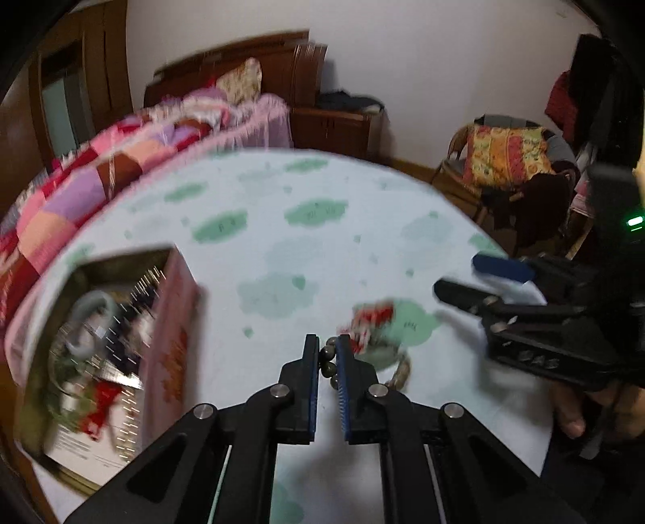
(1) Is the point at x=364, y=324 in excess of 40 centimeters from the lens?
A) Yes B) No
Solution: B) No
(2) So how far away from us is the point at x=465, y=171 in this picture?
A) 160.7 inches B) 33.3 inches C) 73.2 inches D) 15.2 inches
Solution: B) 33.3 inches
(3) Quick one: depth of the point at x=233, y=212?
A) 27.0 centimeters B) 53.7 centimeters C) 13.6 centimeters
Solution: A) 27.0 centimeters
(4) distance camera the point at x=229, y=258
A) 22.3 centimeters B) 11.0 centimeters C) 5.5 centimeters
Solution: A) 22.3 centimeters
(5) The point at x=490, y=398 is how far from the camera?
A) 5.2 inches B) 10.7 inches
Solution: A) 5.2 inches
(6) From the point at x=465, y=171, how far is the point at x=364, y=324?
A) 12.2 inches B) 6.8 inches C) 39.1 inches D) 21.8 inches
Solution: C) 39.1 inches
